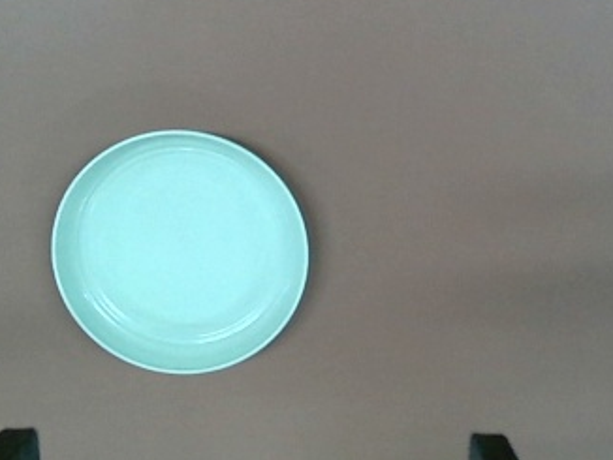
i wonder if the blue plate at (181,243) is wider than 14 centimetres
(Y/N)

Y

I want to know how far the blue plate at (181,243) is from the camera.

I'd say 22.9 inches.

